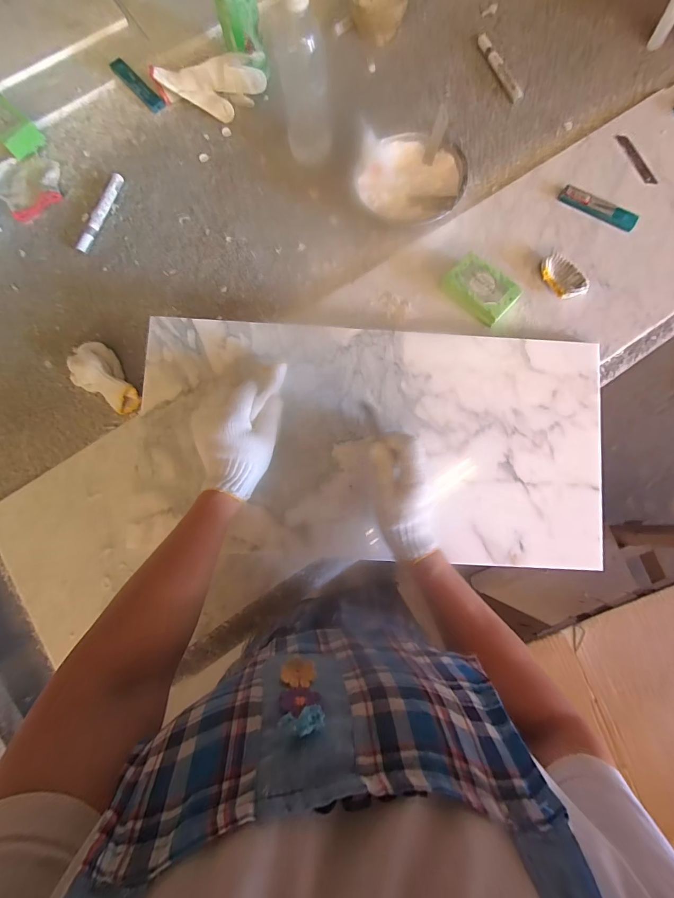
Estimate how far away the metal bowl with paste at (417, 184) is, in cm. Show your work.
Edge pixels: (353, 179), (467, 179)
Physical size ≈ 17.0 cm
Size in the image = 467 - 353 = 114 px
Focal length ≈ 370 px
Depth = focal length × physical size / size in the image = 370 × 17.0 / 114 = 55.2 cm
